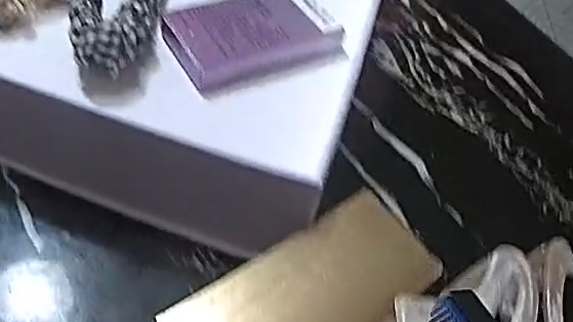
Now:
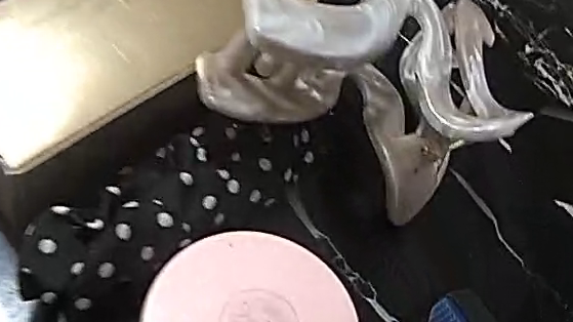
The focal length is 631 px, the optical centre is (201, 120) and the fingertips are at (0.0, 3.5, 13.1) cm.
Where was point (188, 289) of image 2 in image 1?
out of view
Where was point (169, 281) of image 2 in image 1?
out of view
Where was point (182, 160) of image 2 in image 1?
out of view
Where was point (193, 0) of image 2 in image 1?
[352, 284]
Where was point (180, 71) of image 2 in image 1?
out of view
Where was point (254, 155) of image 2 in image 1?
out of view
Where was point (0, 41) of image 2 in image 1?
out of view
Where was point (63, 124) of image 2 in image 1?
out of view
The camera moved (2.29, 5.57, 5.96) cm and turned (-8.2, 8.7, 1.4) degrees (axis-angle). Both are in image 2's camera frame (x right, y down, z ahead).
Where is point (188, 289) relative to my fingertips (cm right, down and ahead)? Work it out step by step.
Match in image 1: out of view, so can't triangulate
Depth ≈ 13.3 cm
Right of the camera = (x - centre x) · depth / focal length = (188 - 201) · 13.3 / 631 = -0.3 cm
Down from the camera = (y - centre y) · depth / focal length = (289 - 120) · 13.3 / 631 = 3.6 cm
From the fingertips = (right, down, depth) - fingertips = (-0.3, 3.6, 13.3) - (0.0, 3.5, 13.1) = (-0.3, 0.1, 0.2) cm
Between the fingers? yes
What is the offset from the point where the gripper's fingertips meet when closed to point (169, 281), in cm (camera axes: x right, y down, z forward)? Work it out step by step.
Match in image 1: out of view, so can't triangulate
Depth ≈ 13.4 cm
Right of the camera = (x - centre x) · depth / focal length = (169 - 201) · 13.4 / 631 = -0.7 cm
Down from the camera = (y - centre y) · depth / focal length = (281 - 120) · 13.4 / 631 = 3.4 cm
From the fingertips = (right, down, depth) - fingertips = (-0.7, 3.4, 13.4) - (0.0, 3.5, 13.1) = (-0.7, -0.1, 0.3) cm
Between the fingers? yes
